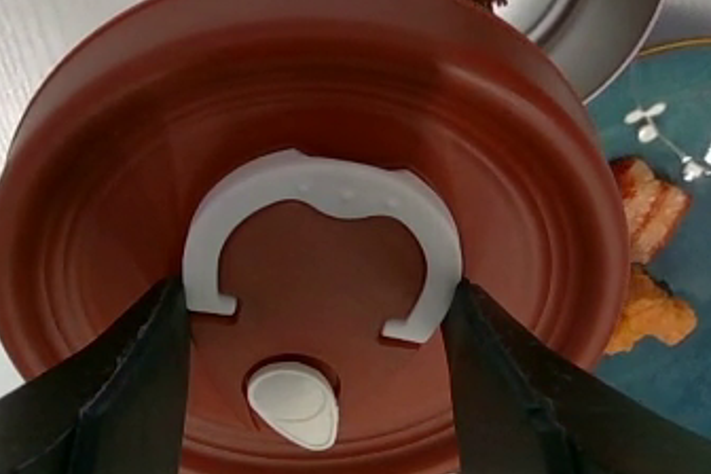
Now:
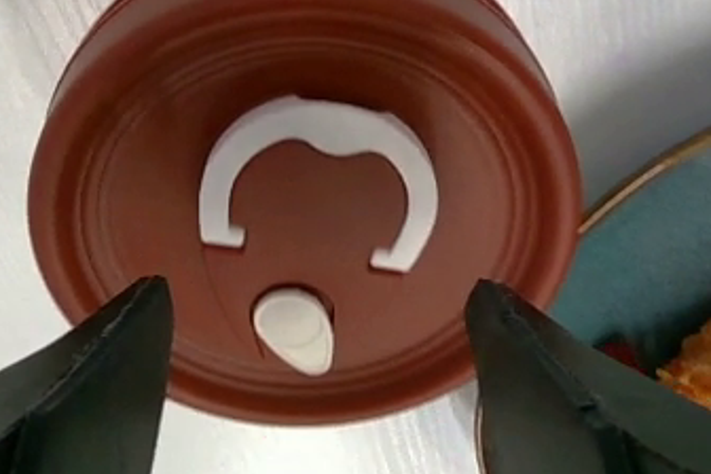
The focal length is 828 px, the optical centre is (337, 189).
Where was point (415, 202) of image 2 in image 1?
moved
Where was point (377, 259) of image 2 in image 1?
moved
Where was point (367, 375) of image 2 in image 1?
moved
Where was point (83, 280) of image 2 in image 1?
moved
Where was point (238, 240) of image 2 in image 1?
moved
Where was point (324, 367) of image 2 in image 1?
moved
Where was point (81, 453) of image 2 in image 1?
on the gripper
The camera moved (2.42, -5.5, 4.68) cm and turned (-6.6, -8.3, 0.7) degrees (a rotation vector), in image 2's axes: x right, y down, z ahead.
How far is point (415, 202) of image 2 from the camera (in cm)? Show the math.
Match in image 1: it moved, so can't triangulate
Depth by eye ≈ 16.9 cm
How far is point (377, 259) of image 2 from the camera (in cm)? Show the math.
Match in image 1: it moved, so can't triangulate
Depth by eye ≈ 17.5 cm
